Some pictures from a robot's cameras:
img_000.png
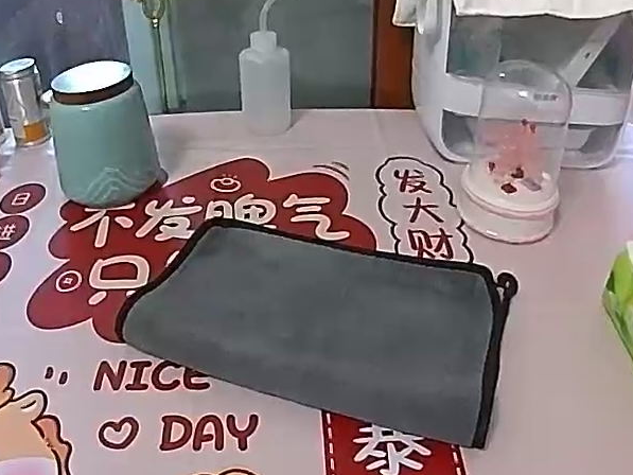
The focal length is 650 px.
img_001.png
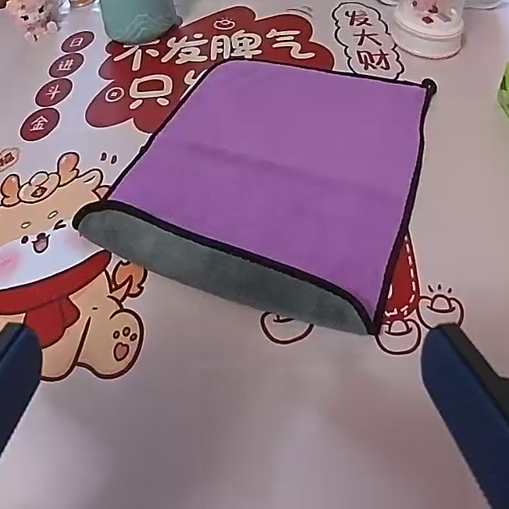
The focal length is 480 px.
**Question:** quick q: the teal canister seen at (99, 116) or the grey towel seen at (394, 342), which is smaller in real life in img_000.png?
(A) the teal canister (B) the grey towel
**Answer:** A

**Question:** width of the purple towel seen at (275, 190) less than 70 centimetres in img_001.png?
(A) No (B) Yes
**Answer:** B

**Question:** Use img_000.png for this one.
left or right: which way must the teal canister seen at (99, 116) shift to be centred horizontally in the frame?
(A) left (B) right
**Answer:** B

